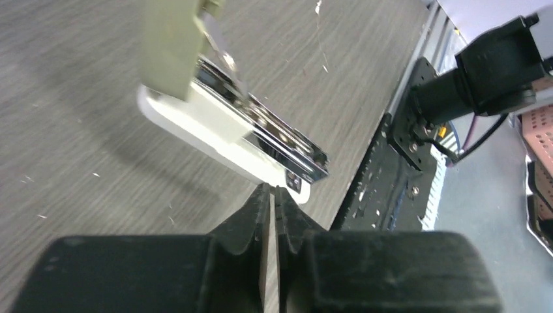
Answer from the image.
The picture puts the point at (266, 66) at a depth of 0.277 meters.
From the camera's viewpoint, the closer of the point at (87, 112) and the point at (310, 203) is the point at (87, 112).
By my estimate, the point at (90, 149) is 0.179 meters from the camera.
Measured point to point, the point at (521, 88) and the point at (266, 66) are 0.263 meters apart.
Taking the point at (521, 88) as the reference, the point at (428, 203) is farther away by 0.070 meters.
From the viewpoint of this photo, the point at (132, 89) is 0.203 meters away.
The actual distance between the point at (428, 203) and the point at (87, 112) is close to 0.372 meters.
